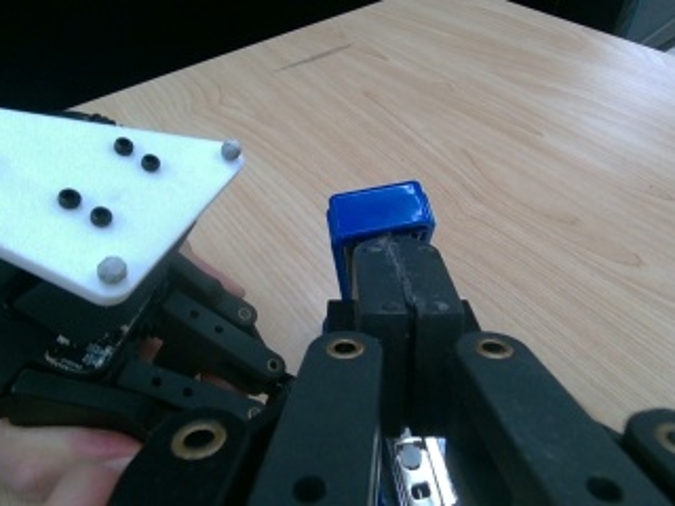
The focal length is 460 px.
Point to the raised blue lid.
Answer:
(380, 222)

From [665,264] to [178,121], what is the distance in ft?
1.216

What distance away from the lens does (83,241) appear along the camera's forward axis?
0.315 feet

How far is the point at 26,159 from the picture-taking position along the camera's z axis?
97mm

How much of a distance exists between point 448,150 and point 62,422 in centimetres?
28.4

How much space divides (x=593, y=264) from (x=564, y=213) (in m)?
0.042

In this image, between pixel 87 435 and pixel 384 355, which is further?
pixel 87 435

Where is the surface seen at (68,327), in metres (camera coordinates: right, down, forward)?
(-0.069, 0.019, 0.120)

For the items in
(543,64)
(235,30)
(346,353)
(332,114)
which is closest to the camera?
(346,353)

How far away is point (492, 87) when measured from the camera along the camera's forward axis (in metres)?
0.389

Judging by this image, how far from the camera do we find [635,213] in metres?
0.273

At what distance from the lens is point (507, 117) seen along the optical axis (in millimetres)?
356

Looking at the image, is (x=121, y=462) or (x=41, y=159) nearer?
(x=41, y=159)

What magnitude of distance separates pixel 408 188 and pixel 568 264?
0.171 m

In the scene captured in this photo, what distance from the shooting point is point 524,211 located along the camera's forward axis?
283 mm

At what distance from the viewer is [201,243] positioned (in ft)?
0.953

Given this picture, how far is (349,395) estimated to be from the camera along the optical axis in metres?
0.061

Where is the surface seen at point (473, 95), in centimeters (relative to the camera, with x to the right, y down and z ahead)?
(11.5, -13.2, 38.1)
